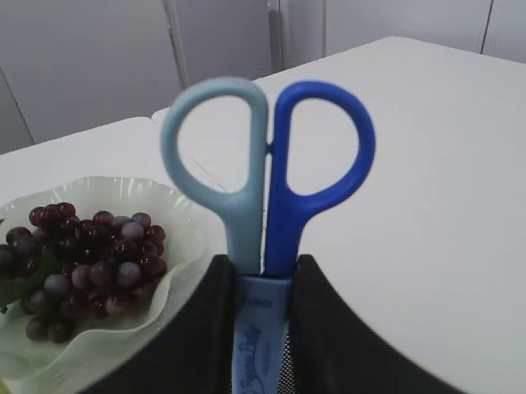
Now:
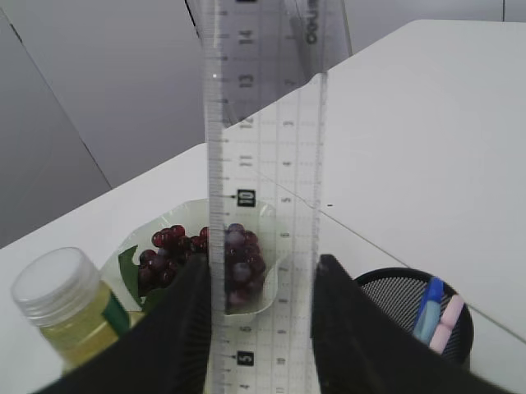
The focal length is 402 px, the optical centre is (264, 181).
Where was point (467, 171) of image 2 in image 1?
[417, 197]
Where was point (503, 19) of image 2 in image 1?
[481, 51]
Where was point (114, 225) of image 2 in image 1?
[6, 190]
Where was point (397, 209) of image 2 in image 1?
[334, 227]
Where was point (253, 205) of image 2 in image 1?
moved
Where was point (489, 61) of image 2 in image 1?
[459, 88]
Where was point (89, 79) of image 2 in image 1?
[30, 23]
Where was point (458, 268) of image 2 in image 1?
[388, 309]
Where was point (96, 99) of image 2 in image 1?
[35, 48]
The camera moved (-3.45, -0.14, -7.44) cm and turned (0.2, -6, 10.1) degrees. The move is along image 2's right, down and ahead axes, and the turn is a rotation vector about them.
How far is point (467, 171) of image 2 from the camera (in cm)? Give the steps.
Match in image 1: (417, 197)
Lens distortion: small
Corrected for the turn = (417, 197) rotated by (-0.2, 6, -10.1) degrees = (468, 167)
Shift in y = 167 - 171 = -4 px, too small to triangulate
Depth by eye: about 49.3 cm
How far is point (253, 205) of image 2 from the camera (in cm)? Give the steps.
Match in image 1: it moved, so can't triangulate
Depth by eye: about 10.4 cm
